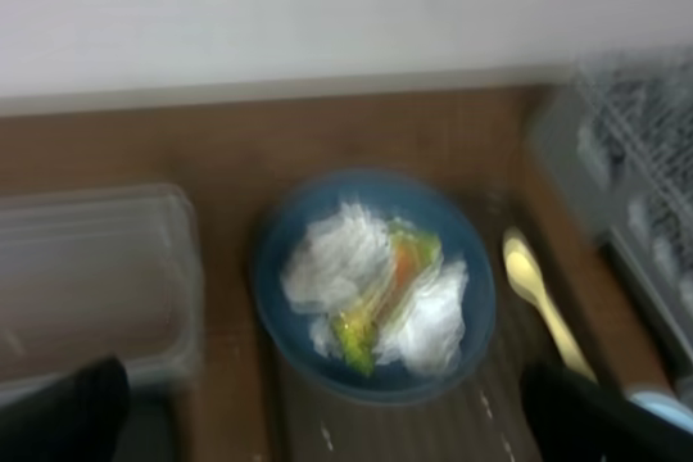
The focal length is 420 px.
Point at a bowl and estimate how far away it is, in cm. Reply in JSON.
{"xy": [390, 193], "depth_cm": 39.9}
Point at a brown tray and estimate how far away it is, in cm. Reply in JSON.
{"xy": [467, 425], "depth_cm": 33.9}
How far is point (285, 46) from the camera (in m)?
0.47
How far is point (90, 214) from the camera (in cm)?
31.7
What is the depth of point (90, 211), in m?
0.32
